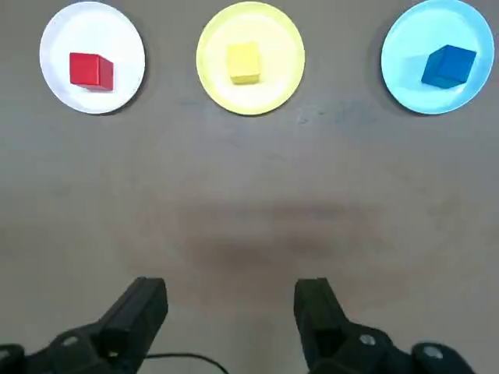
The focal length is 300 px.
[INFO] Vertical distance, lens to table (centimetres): 55.4
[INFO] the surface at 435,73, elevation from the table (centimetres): 4.2
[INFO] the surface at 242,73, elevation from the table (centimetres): 5.2
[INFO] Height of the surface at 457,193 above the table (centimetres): 0.0
